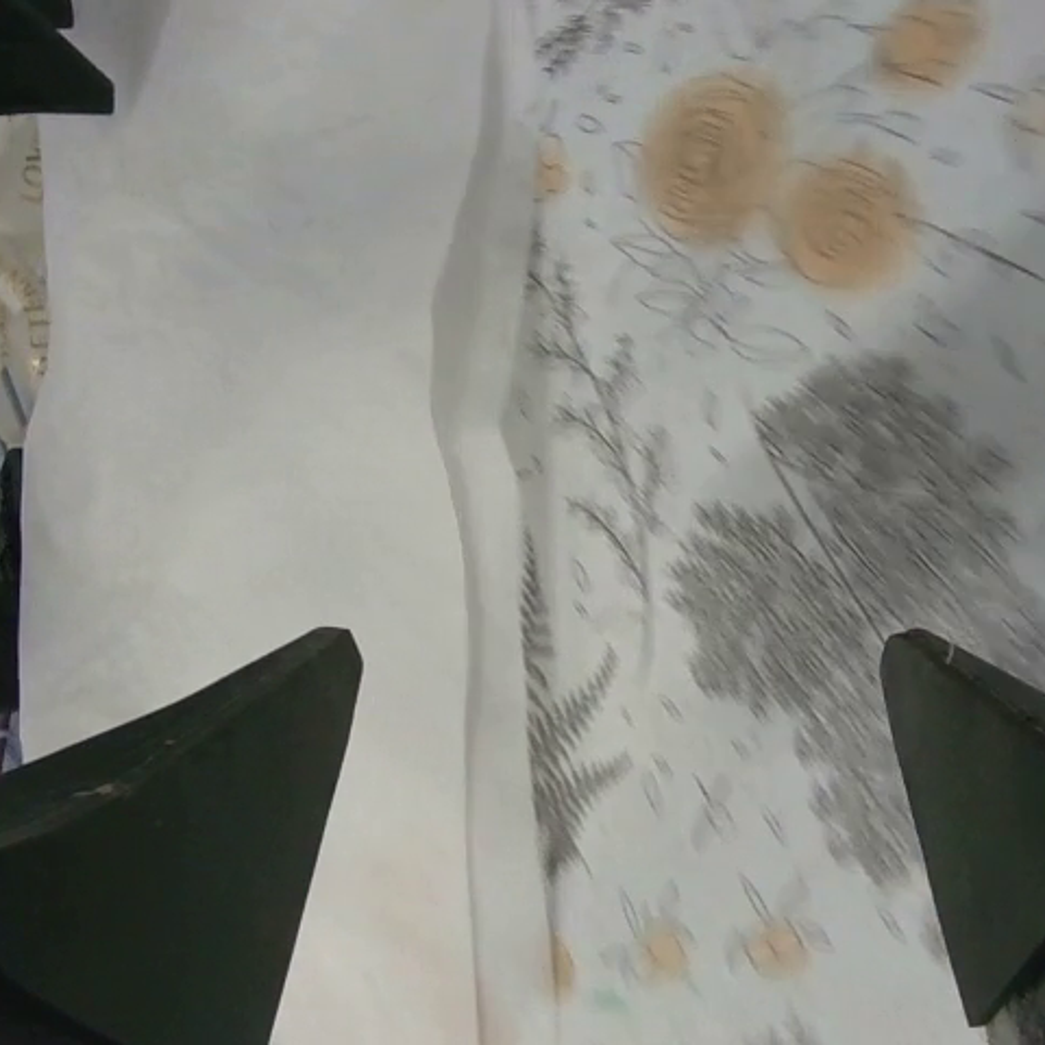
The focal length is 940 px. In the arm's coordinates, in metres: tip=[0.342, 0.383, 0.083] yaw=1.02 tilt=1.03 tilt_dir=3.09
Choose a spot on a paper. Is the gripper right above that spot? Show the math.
Paper: pixel (240, 510)
Spot straight below the gripper: (835, 608)
Gap right in the picture ≈ -0.244 m
Gap up in the picture ≈ 0.023 m
Picture right, in the arm's axes = (cos(yaw), sin(yaw)) = (cos(1.02), sin(1.02)) = (0.523, 0.852)
Picture up, in the arm's axes = (-sin(yaw), cos(yaw)) = (-0.852, 0.523)
Move = gap right · picture right + gap up · picture up = -0.244 · (0.523, 0.852) + 0.023 · (-0.852, 0.523) = (-0.147, -0.196) m
Goal = tip + move = (0.342, 0.383) + (-0.147, -0.196) = (0.195, 0.187) m
Length of the move = √((-0.147)² + (-0.196)²) = 0.245 m
Lined up (within 0.02 m)? 0.245 ≥ 0.02, so no
